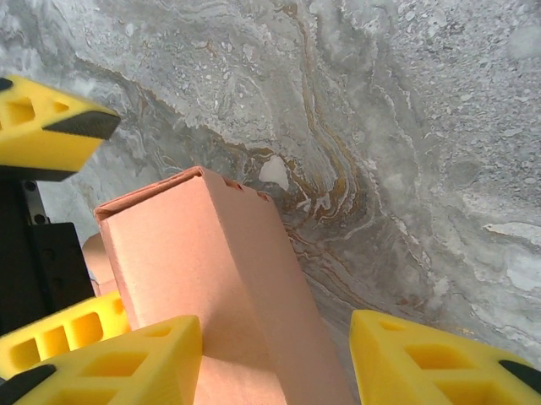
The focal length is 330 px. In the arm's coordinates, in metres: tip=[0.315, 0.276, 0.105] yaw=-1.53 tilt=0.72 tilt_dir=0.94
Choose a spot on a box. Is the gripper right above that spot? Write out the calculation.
Box: pixel (220, 269)
Spot straight below the gripper: (374, 267)
Offset right in the picture ≈ -0.016 m
Offset up in the picture ≈ 0.016 m
Picture right, in the arm's axes = (cos(yaw), sin(yaw)) = (cos(-1.53), sin(-1.53)) = (0.041, -0.999)
Picture up, in the arm's axes = (-sin(yaw), cos(yaw)) = (0.999, 0.041)
Move = offset right × picture right + offset up × picture up = -0.016 × (0.041, -0.999) + 0.016 × (0.999, 0.041) = (0.015, 0.017) m
New position = tip + move = (0.315, 0.276) + (0.015, 0.017) = (0.330, 0.293) m
Length of the move = √(0.015² + 0.017²) = 0.023 m
Lined up (within 0.02 m)? 0.023 ≥ 0.02, so no
